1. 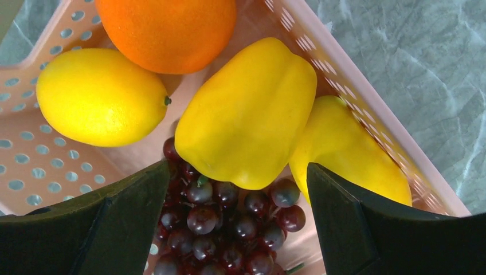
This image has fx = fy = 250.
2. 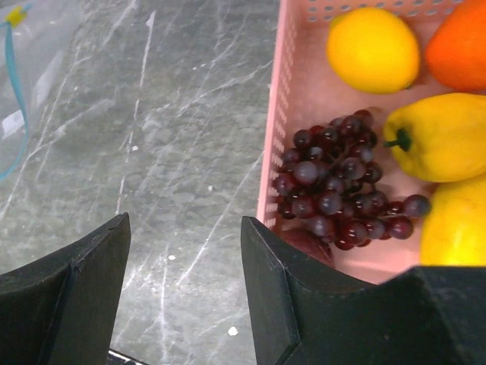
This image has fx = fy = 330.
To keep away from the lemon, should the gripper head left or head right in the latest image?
left
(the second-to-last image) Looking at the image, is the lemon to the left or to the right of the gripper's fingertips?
left
